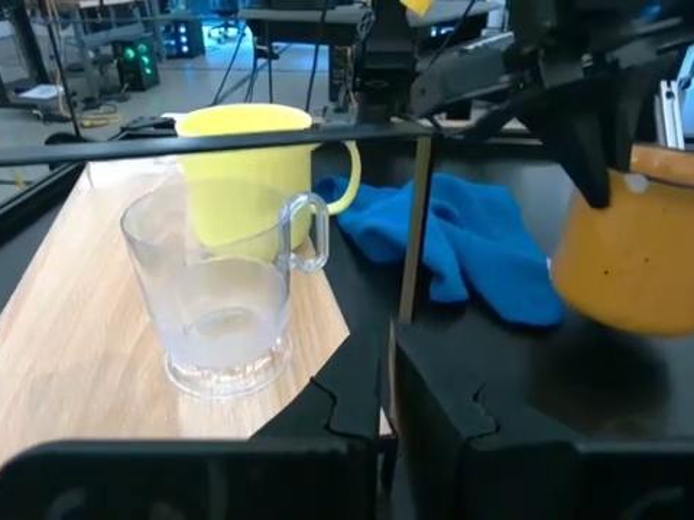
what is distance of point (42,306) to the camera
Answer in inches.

11.5

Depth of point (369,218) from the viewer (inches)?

16.5

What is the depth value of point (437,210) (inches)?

17.0

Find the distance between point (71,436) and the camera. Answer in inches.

8.3

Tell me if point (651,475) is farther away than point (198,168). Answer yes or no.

no

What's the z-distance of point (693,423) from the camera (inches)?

10.5

